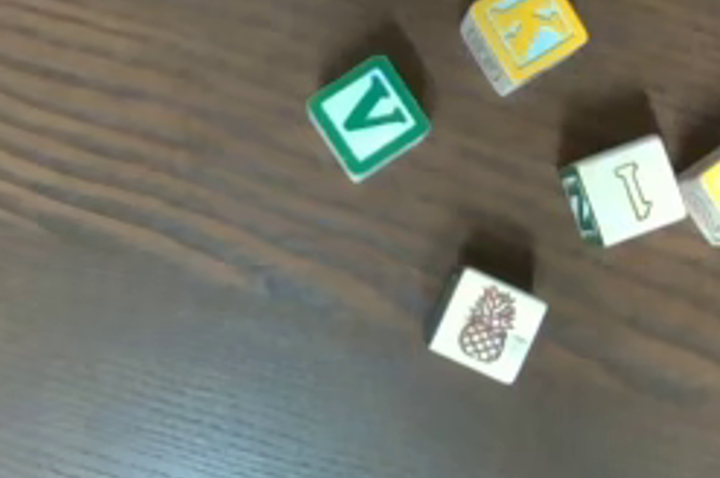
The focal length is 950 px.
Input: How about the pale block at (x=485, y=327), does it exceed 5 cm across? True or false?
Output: False.
